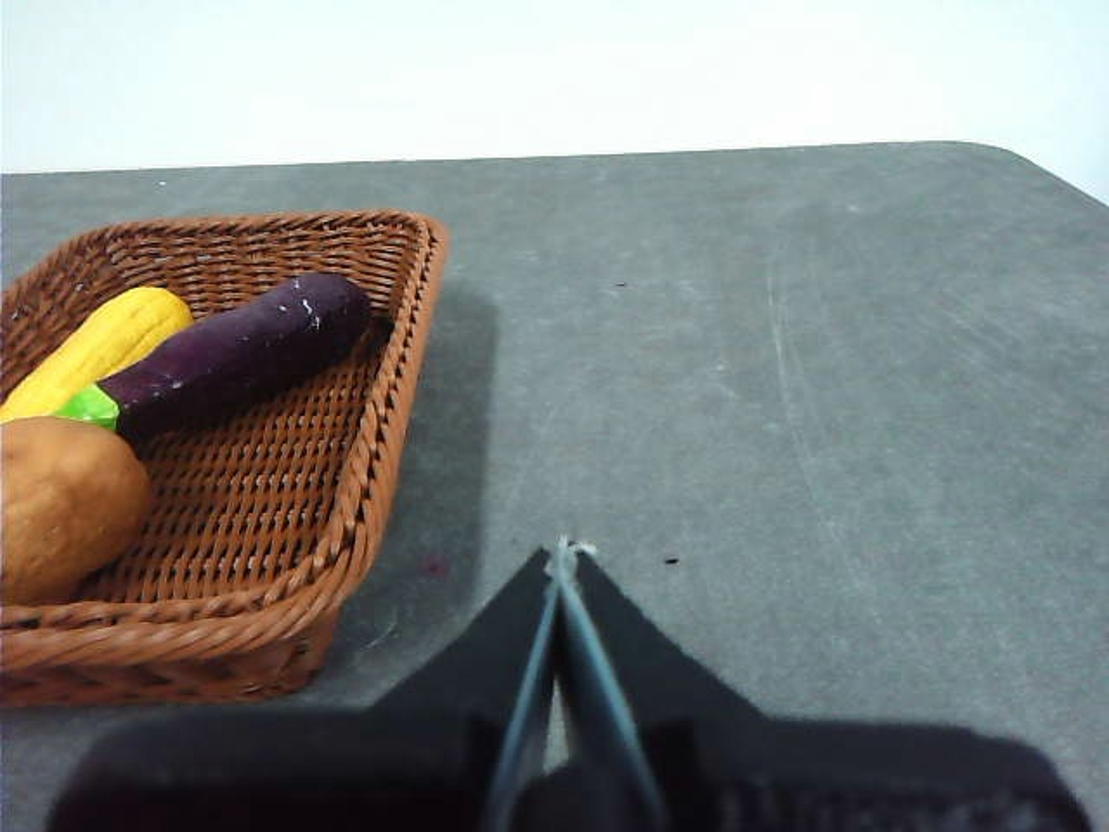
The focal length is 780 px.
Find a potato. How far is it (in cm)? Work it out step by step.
Position in the image: (61, 505)
Edges: (75, 422), (75, 590)
Span in pixels = 590 − 422 = 168 px
Actual span ≈ 5.4 cm
Distance = focal length × actual span ÷ span in pixels = 780 × 5.4 ÷ 168 = 25.1 cm
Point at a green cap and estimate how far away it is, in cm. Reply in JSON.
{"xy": [90, 408], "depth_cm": 28.0}
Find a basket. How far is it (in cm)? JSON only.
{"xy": [373, 475], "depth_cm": 24.0}
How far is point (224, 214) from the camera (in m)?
0.61
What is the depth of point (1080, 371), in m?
0.40
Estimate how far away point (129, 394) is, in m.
0.29
